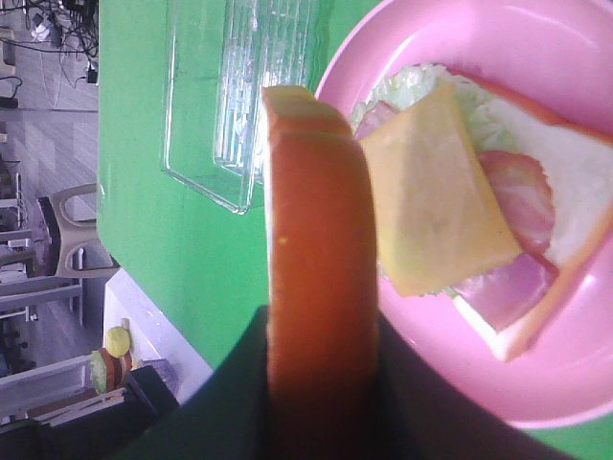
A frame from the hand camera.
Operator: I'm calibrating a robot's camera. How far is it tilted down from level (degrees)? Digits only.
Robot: 40
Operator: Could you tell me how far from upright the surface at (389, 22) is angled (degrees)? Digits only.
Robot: 29
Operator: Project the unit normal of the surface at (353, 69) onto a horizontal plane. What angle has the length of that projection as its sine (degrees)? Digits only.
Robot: 63
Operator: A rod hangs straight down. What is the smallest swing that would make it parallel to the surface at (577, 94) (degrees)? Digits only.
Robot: 84
